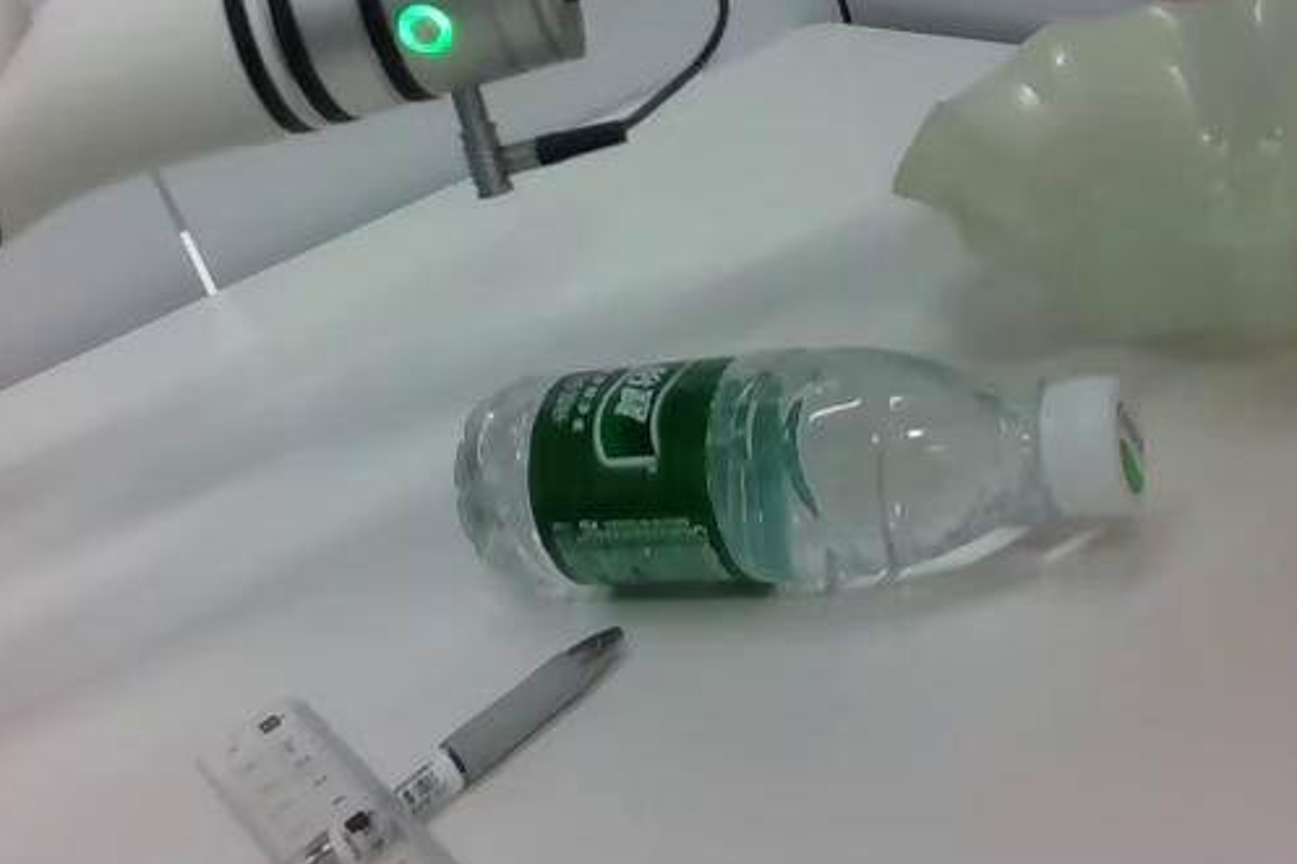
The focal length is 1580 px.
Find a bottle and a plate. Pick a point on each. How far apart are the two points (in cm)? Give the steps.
Bottle: at (789, 473), depth ≈ 38.4 cm
Plate: at (1193, 207), depth ≈ 53.1 cm
Gap in the image plane ≈ 16.5 cm
Depth gap = 53.1 − 38.4 = 14.7 cm
Distance = √(gap in the image plane² + depth gap²) = √(16.5² + 14.7²) = 22.1 cm
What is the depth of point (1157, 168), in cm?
54.4
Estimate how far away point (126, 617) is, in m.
0.520
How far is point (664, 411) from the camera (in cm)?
40.0
